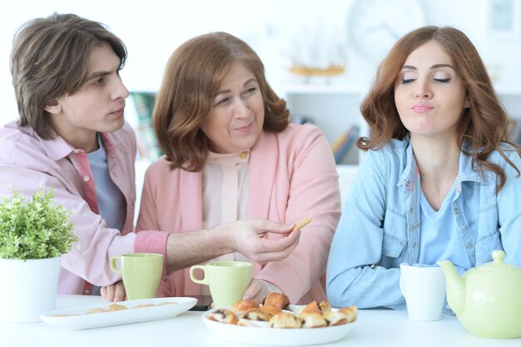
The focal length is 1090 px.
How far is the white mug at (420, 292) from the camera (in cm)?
196.3
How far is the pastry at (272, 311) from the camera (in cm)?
184.8
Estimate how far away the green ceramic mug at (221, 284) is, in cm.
201.0
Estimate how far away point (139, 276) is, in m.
2.103
